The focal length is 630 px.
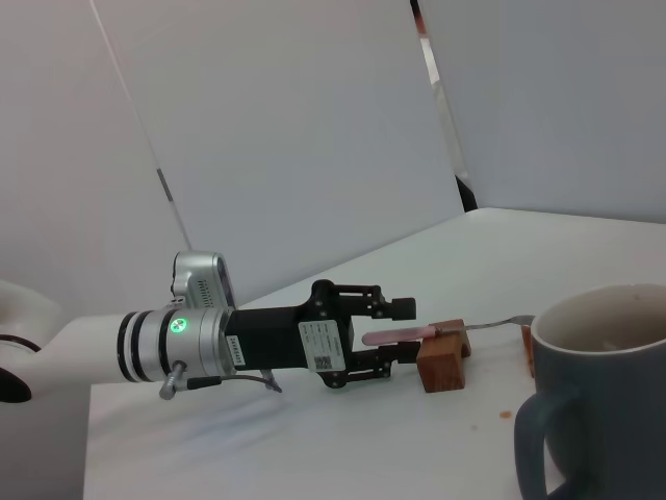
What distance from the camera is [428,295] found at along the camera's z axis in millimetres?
672

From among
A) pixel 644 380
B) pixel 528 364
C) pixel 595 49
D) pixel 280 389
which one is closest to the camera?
pixel 644 380

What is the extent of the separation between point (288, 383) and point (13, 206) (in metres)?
0.430

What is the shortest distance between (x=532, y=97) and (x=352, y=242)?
1.019ft

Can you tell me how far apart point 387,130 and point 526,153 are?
19.7cm

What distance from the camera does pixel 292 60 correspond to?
840mm

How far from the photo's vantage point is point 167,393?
1.563 ft

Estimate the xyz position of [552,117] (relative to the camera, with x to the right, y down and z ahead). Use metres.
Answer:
(0.250, -0.158, 0.748)

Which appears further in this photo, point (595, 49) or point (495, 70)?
point (495, 70)

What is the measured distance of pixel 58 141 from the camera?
76.3 cm

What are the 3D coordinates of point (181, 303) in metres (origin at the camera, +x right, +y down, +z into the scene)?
(-0.132, 0.043, 0.524)

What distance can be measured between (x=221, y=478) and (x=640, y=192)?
516 mm

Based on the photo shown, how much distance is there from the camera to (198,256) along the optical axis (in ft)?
1.766

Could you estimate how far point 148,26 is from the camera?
30.50 inches

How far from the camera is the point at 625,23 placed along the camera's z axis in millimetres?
606

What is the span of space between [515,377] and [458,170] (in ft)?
1.829

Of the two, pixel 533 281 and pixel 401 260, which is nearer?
pixel 533 281

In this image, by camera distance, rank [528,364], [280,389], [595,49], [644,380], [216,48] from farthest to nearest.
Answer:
[216,48] → [595,49] → [280,389] → [528,364] → [644,380]

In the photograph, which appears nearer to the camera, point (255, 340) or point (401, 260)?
point (255, 340)

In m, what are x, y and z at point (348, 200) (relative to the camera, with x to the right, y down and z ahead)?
(0.012, -0.073, 0.898)

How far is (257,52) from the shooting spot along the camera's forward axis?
823 millimetres

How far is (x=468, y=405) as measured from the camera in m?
0.440

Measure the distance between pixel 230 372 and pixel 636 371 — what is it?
0.310 m
